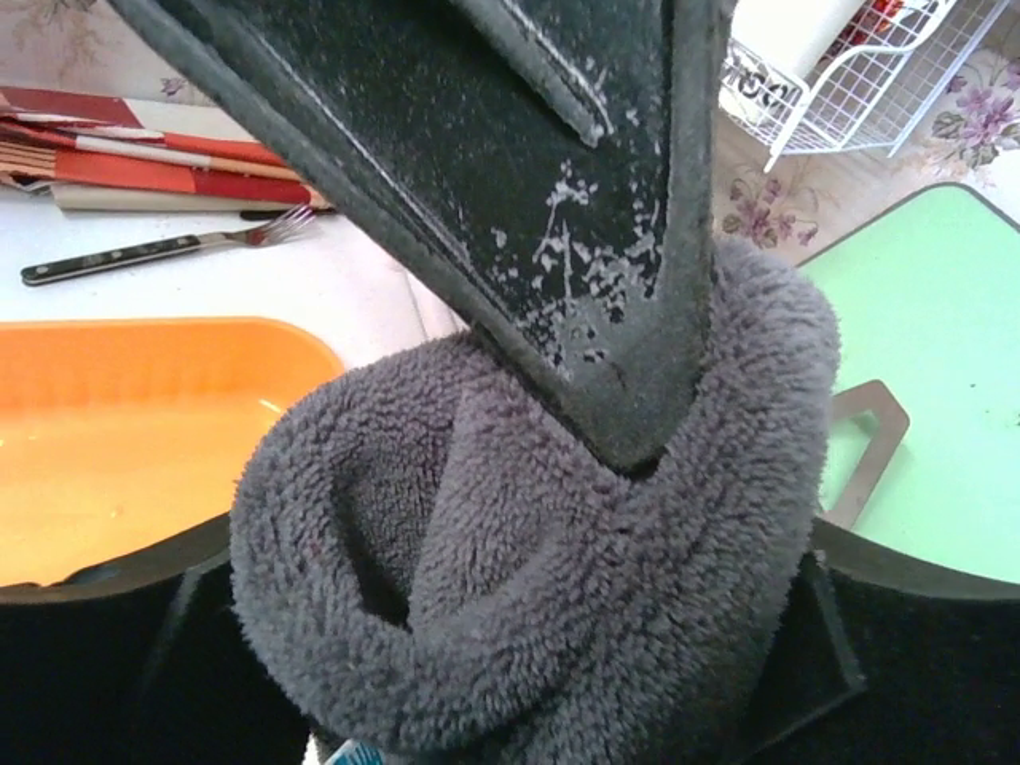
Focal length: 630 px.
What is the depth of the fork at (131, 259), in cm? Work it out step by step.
True size ≈ 22.7 cm
Edges: (25, 283), (313, 219)
Size in pixels = √((313 − 25)² + (283 − 219)²) = 295 px
Distance = focal length × true size ÷ size in pixels = 630 × 22.7 ÷ 295 = 48.5 cm
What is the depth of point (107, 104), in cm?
55.1
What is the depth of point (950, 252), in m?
0.498
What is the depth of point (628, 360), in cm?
6.6
